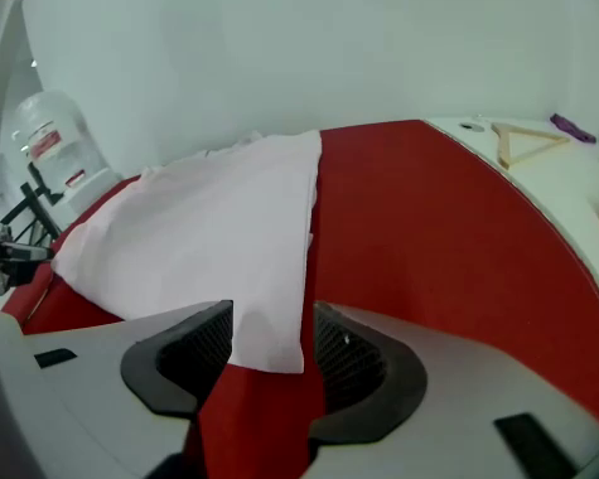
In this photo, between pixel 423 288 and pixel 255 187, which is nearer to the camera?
pixel 423 288

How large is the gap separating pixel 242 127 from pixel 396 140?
0.415m

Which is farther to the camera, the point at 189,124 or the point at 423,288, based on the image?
the point at 189,124

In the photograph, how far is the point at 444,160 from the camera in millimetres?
252

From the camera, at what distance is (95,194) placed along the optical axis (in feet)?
1.708

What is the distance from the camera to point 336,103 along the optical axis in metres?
0.421

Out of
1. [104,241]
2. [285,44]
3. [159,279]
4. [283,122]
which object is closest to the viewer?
[159,279]

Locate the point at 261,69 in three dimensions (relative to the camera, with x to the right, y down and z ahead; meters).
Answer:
(-0.085, -0.433, 0.365)

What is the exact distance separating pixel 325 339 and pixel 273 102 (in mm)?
541

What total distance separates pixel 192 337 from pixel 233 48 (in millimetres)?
597

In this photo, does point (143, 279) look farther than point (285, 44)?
No

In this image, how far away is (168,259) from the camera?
188 mm

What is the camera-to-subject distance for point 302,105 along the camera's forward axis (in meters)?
0.429

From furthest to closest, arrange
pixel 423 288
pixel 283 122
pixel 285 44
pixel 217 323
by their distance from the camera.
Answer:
pixel 283 122, pixel 285 44, pixel 423 288, pixel 217 323

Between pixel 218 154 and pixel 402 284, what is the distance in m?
0.514

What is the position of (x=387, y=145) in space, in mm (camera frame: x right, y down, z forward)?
(172, -172, 323)

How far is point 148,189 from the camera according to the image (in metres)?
0.335

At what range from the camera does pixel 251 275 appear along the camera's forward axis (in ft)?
0.516

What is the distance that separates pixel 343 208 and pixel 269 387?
0.187 m

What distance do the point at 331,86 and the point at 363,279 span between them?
0.478 m

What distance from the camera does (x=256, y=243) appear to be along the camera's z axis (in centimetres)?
17.9

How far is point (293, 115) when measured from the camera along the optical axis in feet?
1.477

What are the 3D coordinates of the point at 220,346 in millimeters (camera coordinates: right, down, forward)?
(-39, 57, 89)
